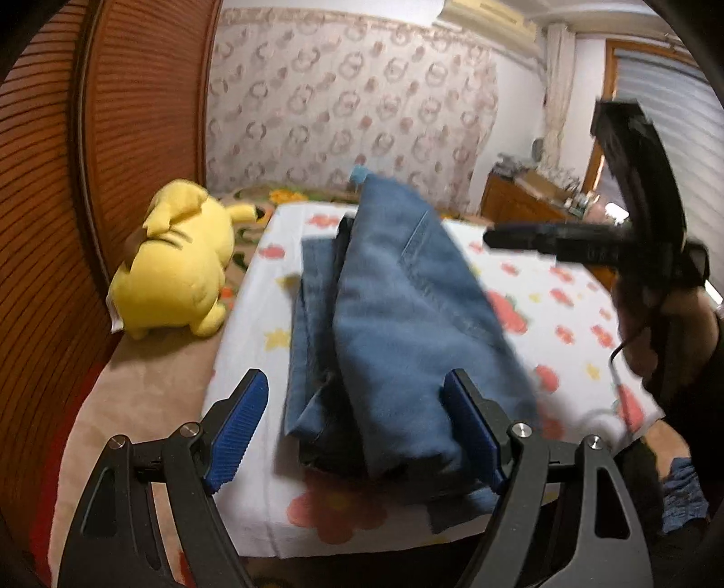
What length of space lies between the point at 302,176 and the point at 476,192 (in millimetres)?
1452

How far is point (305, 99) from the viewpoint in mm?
1547

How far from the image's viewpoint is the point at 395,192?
218mm

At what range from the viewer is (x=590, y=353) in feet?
0.826

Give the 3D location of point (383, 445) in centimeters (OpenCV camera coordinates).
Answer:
(1.1, 5.5, 9.8)

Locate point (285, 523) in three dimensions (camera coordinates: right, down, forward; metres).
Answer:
(-0.036, 0.115, 0.109)

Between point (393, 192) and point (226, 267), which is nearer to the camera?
point (393, 192)

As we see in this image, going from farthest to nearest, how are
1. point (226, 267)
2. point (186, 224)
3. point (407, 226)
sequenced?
point (226, 267) > point (186, 224) > point (407, 226)

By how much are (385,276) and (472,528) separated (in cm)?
16.5

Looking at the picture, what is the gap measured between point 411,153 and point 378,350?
7.096 ft

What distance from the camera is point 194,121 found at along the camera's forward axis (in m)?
0.782

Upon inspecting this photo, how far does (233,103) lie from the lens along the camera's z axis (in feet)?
4.756

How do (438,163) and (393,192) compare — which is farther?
(438,163)

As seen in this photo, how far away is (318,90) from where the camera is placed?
1521mm

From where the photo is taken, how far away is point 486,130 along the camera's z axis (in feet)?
5.746

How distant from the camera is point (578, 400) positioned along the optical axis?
0.190 meters

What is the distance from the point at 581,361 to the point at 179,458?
357 millimetres

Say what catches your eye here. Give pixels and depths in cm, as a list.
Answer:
- blue denim pants (398, 316): 14.1 cm
- yellow plush toy (177, 267): 38.5 cm
